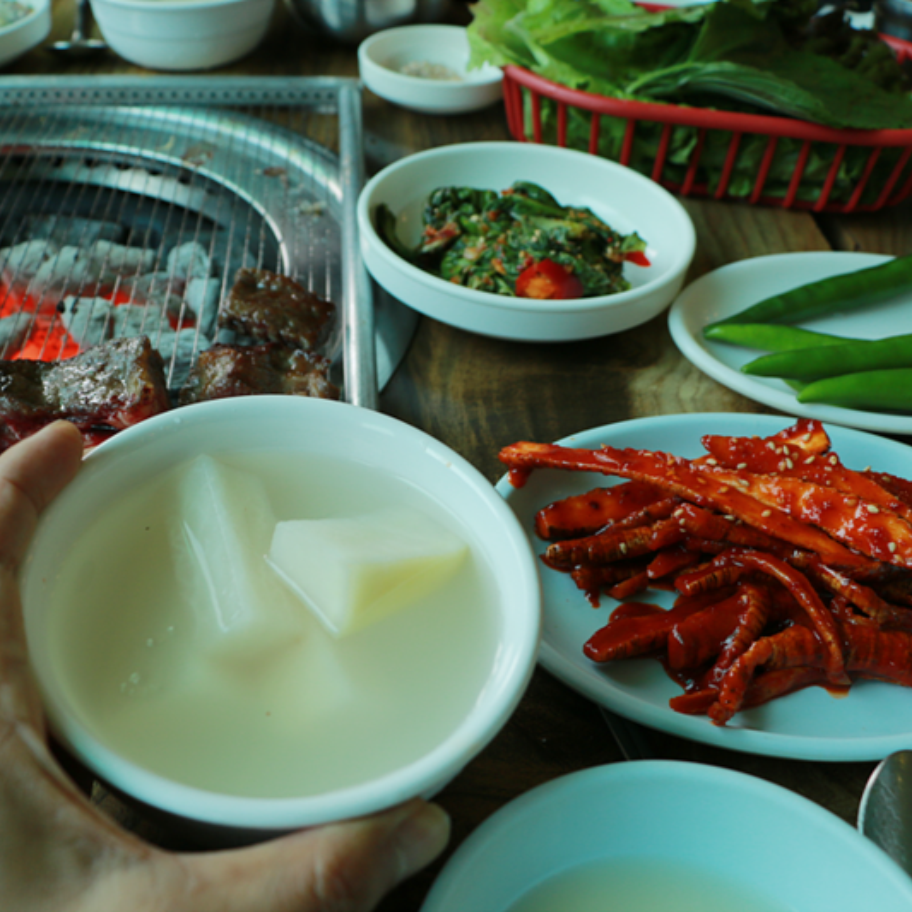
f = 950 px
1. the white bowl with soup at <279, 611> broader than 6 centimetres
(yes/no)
yes
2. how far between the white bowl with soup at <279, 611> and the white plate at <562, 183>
roughly 30.0 centimetres
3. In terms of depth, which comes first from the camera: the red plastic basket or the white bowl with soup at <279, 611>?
the white bowl with soup
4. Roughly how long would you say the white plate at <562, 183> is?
roughly 14.4 centimetres
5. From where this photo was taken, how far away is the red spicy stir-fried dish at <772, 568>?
roughly 25.6 centimetres
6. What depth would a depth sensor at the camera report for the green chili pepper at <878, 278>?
roughly 38.6 centimetres
